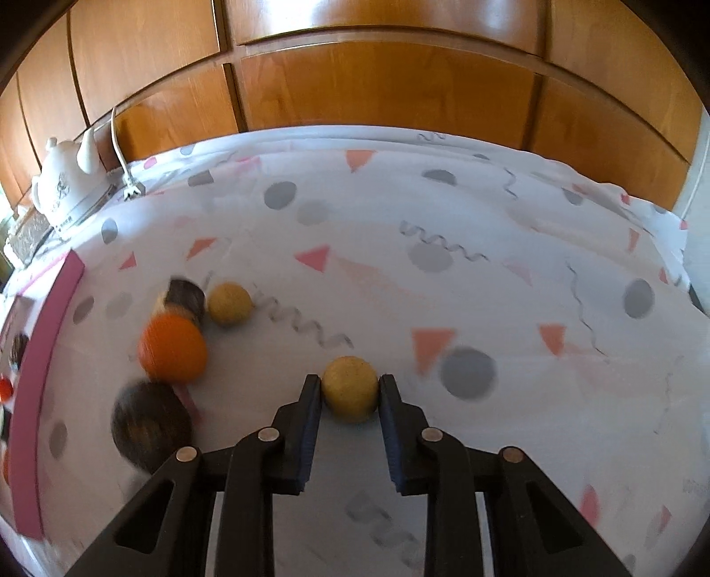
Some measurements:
<question>will need to grip the small yellow round fruit at column 350, row 394, how wide is it
(in inches)</question>
<answer>The real width of the small yellow round fruit at column 350, row 394 is roughly 0.9 inches.</answer>
<question>quick check: the patterned tablecloth at column 444, row 275 or the dark fruit at column 150, row 426 closer to cam?</question>
<answer>Between the patterned tablecloth at column 444, row 275 and the dark fruit at column 150, row 426, the one more in the foreground is the dark fruit.</answer>
